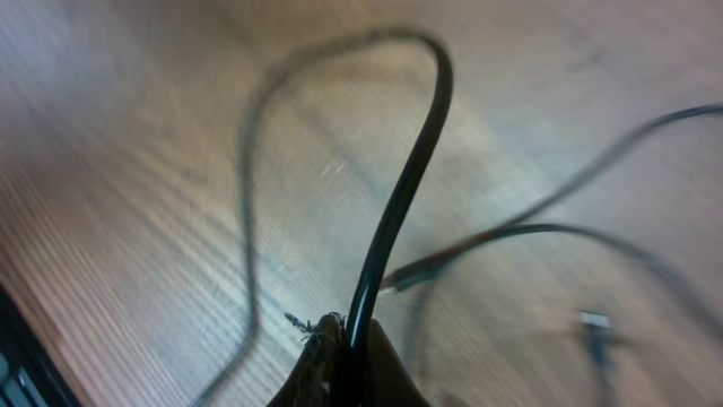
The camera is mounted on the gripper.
please estimate depth for pixel [465, 129]
Answer in mm. Roughly is fine. Reply in plain English.

Close to 220 mm.

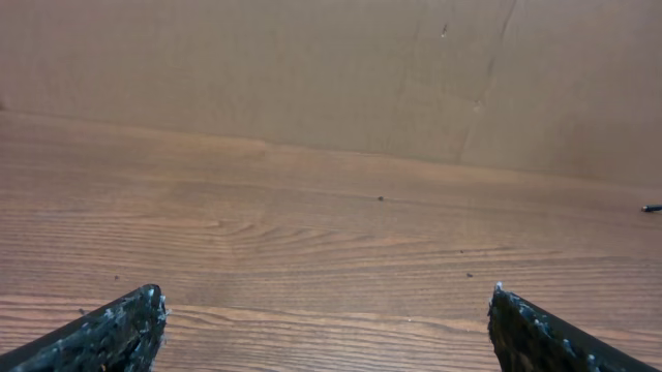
please estimate depth for pixel [124, 277]
Answer in mm. Roughly is fine. Reply in plain English.

Close to 303 mm.

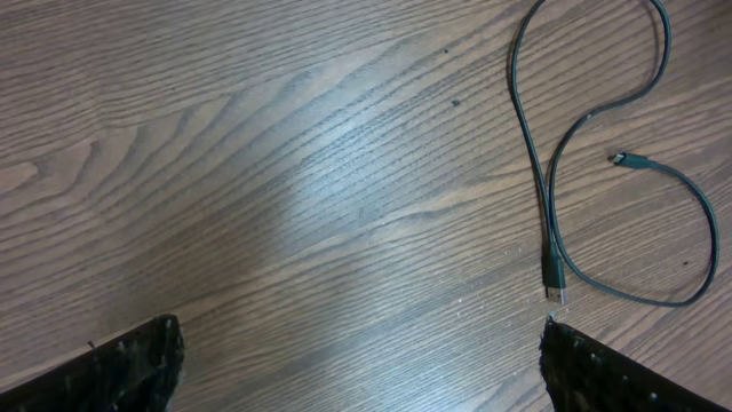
please estimate depth for pixel [464, 52]
Answer in mm. Roughly is fine. Reply in plain English.

Close to 288 mm.

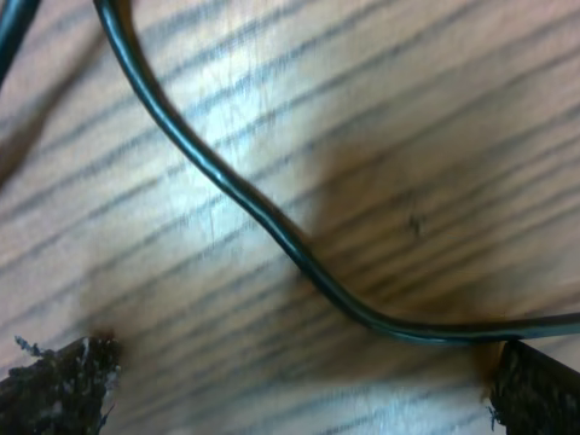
please estimate depth for pixel [324, 277]
Answer in mm. Roughly is fine. Reply in plain English.

Close to 94 mm.

